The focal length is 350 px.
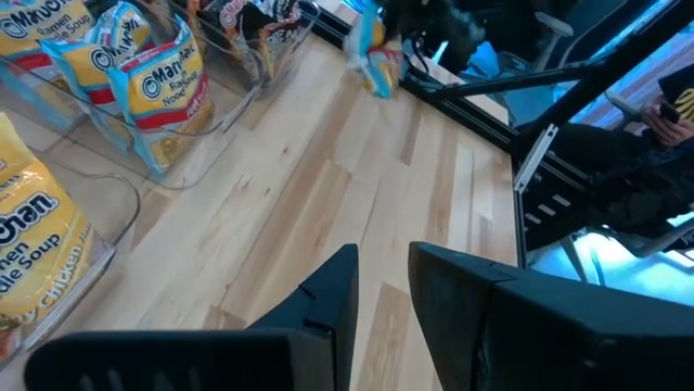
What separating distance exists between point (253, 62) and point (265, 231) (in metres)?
0.244

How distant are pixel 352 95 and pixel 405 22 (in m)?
0.238

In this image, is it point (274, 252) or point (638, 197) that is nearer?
point (274, 252)

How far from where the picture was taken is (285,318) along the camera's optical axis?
0.061 m

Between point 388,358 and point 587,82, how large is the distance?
62.6 centimetres

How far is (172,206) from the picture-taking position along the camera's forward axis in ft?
1.253

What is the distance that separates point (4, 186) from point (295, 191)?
284 millimetres

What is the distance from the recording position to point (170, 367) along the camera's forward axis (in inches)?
1.40

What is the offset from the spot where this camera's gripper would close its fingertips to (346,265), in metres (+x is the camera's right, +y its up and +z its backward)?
(-0.011, 0.003, 0.023)

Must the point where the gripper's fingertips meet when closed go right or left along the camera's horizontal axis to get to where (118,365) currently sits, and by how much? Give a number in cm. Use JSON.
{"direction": "left", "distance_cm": 3.4}

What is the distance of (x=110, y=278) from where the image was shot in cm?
31.8

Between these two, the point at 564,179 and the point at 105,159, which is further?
the point at 564,179

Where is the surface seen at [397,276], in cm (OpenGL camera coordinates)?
(6.3, -10.3, -46.7)

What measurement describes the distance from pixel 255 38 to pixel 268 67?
4.1cm

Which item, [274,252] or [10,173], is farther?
[274,252]

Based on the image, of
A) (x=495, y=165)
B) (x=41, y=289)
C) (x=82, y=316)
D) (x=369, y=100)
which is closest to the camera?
(x=41, y=289)

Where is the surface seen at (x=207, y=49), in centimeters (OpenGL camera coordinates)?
(-19.9, 20.8, -48.6)

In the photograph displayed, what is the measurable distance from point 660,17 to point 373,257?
601 millimetres

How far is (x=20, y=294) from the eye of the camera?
22.3cm

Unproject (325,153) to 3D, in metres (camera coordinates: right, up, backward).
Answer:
(-0.037, 0.069, -0.535)

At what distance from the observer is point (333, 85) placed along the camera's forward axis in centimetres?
64.4

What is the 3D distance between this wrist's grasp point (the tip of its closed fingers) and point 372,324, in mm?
328

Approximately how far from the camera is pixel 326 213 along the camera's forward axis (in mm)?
473

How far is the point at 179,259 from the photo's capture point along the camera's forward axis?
0.355 metres

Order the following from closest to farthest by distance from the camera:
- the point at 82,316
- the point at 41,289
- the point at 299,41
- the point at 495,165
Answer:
1. the point at 41,289
2. the point at 82,316
3. the point at 299,41
4. the point at 495,165

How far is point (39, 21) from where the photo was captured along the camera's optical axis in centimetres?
35.1

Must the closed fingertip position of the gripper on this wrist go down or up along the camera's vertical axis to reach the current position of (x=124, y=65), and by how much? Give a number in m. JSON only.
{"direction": "up", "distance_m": 0.141}
